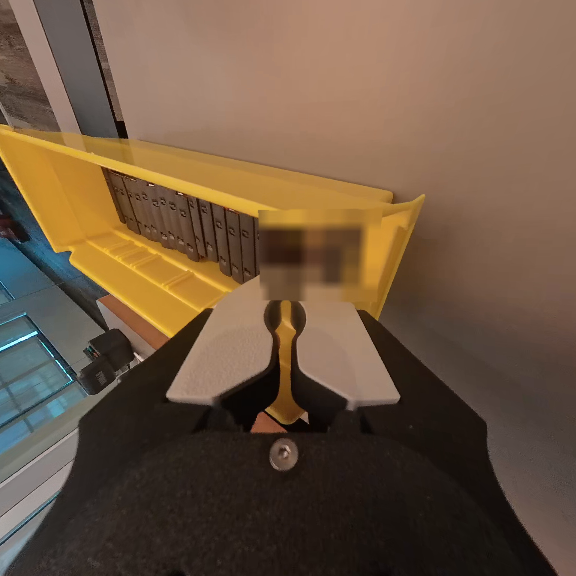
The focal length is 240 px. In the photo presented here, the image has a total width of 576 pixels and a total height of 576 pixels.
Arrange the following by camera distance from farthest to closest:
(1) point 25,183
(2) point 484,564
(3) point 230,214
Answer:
(1) point 25,183
(3) point 230,214
(2) point 484,564

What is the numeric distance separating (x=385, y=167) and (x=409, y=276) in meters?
0.068

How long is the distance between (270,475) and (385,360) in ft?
0.151

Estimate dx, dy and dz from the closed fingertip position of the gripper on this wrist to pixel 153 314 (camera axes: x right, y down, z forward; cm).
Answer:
(-9.3, 2.8, 2.6)

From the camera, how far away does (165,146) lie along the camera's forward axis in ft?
0.715

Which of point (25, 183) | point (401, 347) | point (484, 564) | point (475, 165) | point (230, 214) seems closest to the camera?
point (484, 564)

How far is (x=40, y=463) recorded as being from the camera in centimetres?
273.2

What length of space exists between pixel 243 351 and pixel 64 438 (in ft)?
14.361

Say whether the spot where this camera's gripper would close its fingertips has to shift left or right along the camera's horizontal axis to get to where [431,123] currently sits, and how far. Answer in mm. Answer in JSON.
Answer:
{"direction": "right", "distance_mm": 70}

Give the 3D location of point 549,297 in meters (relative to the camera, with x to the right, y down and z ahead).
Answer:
(0.130, 0.005, 0.120)

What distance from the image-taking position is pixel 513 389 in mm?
151

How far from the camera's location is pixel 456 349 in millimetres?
160

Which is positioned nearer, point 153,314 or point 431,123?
point 431,123

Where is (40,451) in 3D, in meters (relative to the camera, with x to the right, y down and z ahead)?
(-2.895, 1.915, 2.828)

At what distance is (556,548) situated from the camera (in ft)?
0.613

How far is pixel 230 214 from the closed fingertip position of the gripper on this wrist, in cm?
5.7

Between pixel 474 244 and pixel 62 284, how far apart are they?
20.607 feet

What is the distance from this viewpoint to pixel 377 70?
118mm

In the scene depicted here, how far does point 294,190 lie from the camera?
4.25 inches

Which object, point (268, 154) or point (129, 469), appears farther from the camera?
point (268, 154)

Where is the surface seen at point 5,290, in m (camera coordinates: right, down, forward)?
(-5.117, 0.041, 4.378)

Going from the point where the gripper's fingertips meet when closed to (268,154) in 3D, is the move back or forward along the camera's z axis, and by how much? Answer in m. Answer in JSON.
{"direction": "forward", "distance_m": 0.029}

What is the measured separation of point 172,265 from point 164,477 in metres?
0.195

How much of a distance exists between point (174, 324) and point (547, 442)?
0.253 m

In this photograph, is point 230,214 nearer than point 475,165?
No

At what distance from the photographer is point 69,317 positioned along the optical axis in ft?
14.164

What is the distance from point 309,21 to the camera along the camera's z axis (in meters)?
0.124
